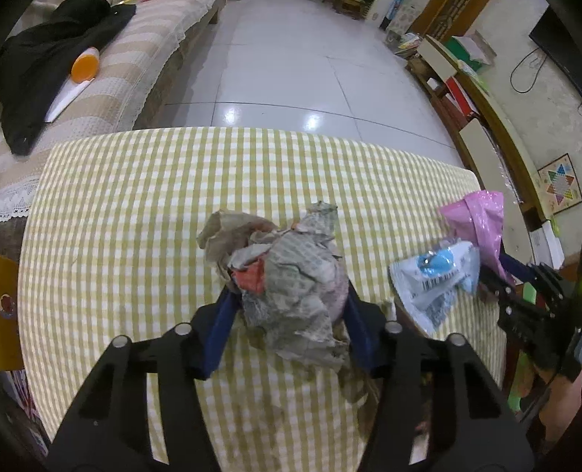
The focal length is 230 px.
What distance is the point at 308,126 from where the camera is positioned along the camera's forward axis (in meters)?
0.809

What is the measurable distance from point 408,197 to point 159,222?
0.217 meters

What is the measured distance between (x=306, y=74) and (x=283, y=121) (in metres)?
0.429

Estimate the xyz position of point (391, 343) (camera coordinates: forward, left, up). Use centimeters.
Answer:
(7.1, -3.7, -4.0)

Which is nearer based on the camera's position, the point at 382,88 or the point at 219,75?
the point at 219,75

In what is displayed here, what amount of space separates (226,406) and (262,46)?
58.55 inches

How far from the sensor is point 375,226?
0.586 feet

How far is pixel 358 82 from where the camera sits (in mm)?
1029

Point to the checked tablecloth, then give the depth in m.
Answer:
(143, 217), 0.137 m

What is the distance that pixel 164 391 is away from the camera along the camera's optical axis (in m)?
0.046

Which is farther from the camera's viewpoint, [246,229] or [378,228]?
[378,228]

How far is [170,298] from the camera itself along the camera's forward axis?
12.7 cm

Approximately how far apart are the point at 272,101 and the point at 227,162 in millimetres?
819

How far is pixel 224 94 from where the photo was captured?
775 mm

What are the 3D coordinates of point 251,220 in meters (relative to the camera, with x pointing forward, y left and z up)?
(0.118, 0.021, 0.008)

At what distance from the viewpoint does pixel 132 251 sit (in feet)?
0.420

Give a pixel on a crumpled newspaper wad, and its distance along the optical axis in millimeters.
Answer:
(291, 280), 94 millimeters

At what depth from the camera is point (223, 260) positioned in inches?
4.66

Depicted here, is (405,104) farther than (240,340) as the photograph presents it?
Yes
